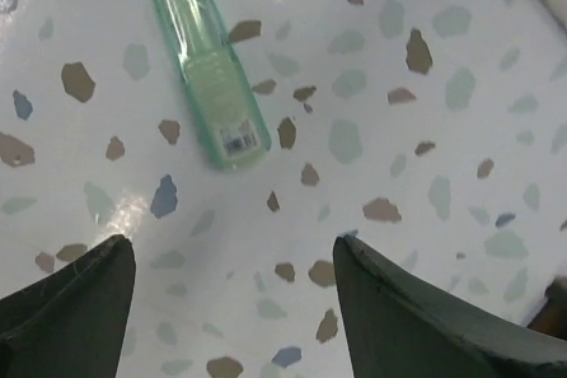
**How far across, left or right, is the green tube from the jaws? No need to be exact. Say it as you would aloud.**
Left: ten millimetres

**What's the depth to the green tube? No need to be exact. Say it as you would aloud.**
One hundred ninety-five millimetres

